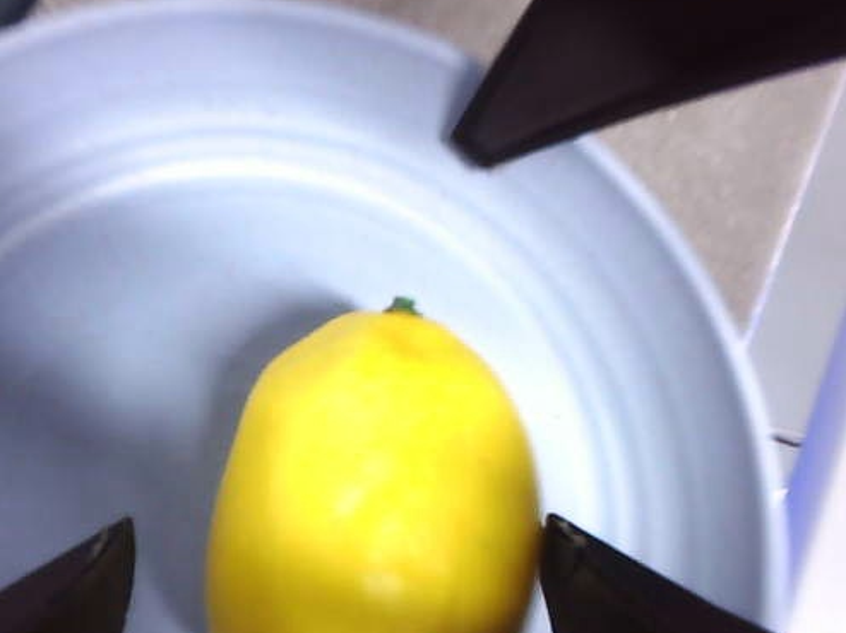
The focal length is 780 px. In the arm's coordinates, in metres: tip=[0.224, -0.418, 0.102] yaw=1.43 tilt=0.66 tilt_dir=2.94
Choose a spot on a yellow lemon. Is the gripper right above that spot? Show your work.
Yellow lemon: pixel (374, 539)
Going straight down, the gripper lands at: (339, 543)
Offset right in the image ≈ 0.004 m
Offset up in the image ≈ -0.001 m
Image right, in the arm's axes = (cos(yaw), sin(yaw)) = (cos(1.43), sin(1.43)) = (0.140, 0.990)
Image up, in the arm's axes = (-sin(yaw), cos(yaw)) = (-0.990, 0.140)
Move = offset right × image right + offset up × image up = 0.004 × (0.140, 0.990) + (-0.001) × (-0.990, 0.140) = (0.002, 0.004) m
Goal = tip + move = (0.224, -0.418) + (0.002, 0.004) = (0.226, -0.414) m
Length of the move = √(0.002² + 0.004²) = 0.004 m
Lined up (within 0.02 m)? 0.004 < 0.02, so yes
